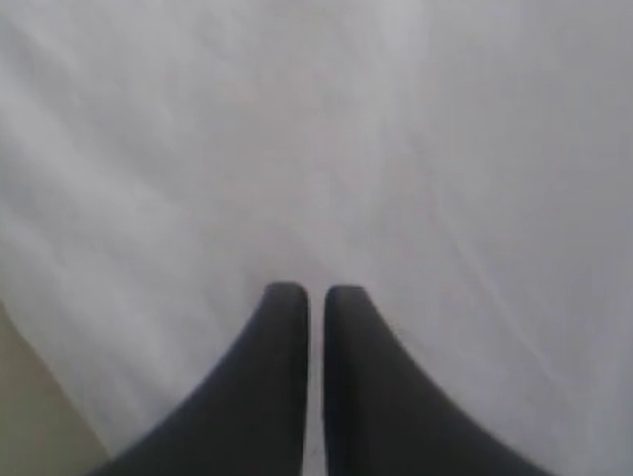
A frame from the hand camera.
What is the depth value of the surface at (532, 118)?
Options: 20.3 cm | 59.3 cm | 34.7 cm | 101.2 cm
20.3 cm

Between the surface at (115, 273) and the surface at (375, 62), which is at greater depth?
Options: the surface at (375, 62) | the surface at (115, 273)
the surface at (375, 62)

I'd like to know which is nearer the camera: the surface at (254, 230) or the surface at (199, 449).
Options: the surface at (254, 230) | the surface at (199, 449)
the surface at (199, 449)

